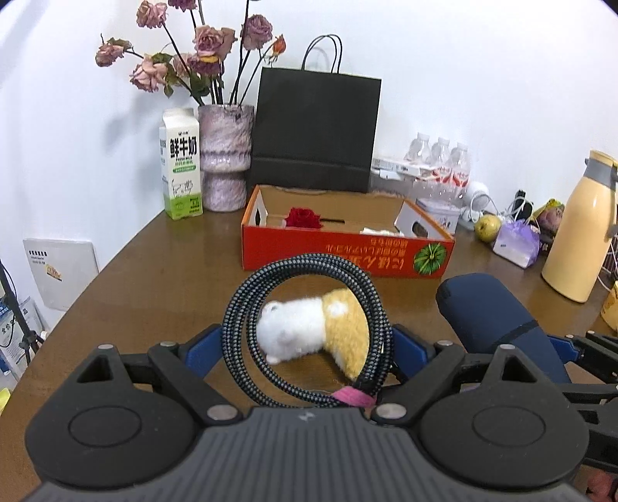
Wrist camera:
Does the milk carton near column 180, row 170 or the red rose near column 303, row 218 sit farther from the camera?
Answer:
milk carton
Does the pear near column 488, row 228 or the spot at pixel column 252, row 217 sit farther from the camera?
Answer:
pear near column 488, row 228
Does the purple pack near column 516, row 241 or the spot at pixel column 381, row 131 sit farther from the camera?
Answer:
spot at pixel column 381, row 131
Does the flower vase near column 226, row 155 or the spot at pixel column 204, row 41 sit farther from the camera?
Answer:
flower vase near column 226, row 155
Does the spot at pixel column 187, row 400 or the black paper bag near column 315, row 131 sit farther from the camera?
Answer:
black paper bag near column 315, row 131
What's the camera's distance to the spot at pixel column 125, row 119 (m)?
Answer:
0.591
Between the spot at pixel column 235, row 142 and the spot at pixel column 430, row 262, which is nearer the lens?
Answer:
spot at pixel column 430, row 262
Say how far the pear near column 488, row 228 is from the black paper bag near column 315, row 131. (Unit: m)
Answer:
0.459
